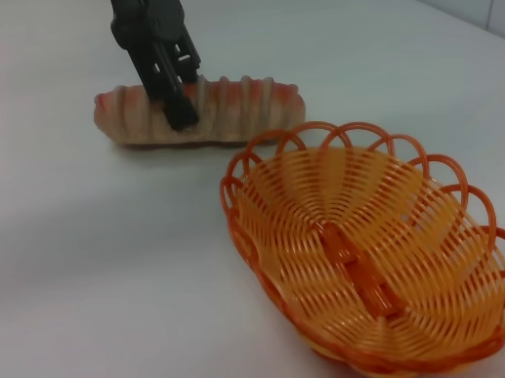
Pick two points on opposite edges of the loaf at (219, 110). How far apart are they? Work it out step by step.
Actual span ≈ 14.4 cm
Edge pixels: (94, 116), (304, 106)
Span in pixels = √((304 − 94)² + (116 − 106)²) = 210 px
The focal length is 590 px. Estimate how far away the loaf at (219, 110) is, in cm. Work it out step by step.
Distance from the camera = focal length × actual span / span in pixels = 590 × 14.4 / 210 = 40.5 cm
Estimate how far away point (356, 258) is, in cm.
30.3
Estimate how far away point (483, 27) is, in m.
0.624
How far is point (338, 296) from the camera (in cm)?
28.1
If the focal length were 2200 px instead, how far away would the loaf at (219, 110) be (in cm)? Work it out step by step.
Distance from the camera = focal length × actual span / span in pixels = 2200 × 14.4 / 210 = 150.9 cm
